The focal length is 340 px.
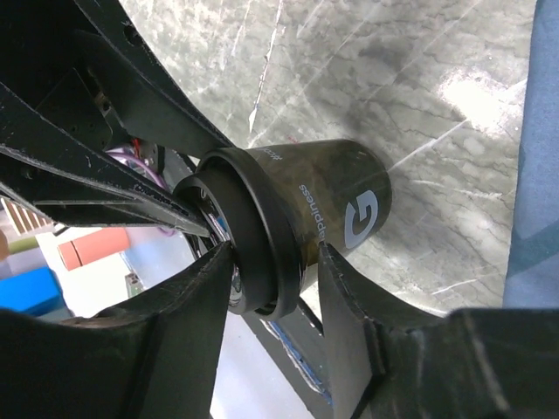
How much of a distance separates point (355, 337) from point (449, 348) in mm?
31

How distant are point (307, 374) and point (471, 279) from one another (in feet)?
0.727

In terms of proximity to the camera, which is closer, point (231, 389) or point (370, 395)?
point (370, 395)

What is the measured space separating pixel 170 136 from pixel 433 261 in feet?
0.543

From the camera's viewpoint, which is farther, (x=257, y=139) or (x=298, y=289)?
(x=257, y=139)

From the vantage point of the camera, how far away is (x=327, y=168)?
17.1cm

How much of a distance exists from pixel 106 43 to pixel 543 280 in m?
0.211

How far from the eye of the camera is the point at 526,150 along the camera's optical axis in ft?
0.446

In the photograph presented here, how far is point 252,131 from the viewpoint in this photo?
0.965 feet

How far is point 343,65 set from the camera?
204mm

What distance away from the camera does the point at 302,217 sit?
0.484 ft

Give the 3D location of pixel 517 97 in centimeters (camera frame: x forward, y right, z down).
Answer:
(14.4, 9.8, -4.7)

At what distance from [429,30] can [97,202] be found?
0.175 meters

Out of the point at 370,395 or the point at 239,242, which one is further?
the point at 239,242

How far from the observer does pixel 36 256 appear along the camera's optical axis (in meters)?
2.395

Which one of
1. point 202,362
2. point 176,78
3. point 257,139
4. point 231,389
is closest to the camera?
point 202,362

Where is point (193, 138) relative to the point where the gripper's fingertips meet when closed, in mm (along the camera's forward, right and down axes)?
(30, -43, -55)

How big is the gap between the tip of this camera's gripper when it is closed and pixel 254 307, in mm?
27

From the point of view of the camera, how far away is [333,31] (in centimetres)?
20.2

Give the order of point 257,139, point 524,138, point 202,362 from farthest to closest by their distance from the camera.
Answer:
point 257,139
point 524,138
point 202,362

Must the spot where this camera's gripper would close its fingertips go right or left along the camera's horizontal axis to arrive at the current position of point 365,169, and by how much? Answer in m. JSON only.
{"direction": "right", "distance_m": 0.049}

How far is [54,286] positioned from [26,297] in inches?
5.95

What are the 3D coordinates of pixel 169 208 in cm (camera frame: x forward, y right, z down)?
(15.6, -5.3, 0.0)

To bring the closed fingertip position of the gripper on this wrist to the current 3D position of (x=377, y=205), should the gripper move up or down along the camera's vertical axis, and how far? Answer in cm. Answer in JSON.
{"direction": "up", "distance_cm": 2.0}

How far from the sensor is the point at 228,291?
132mm

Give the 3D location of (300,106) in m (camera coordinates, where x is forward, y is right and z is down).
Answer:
(0.241, 0.010, -0.071)

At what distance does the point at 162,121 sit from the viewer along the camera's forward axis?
0.177m
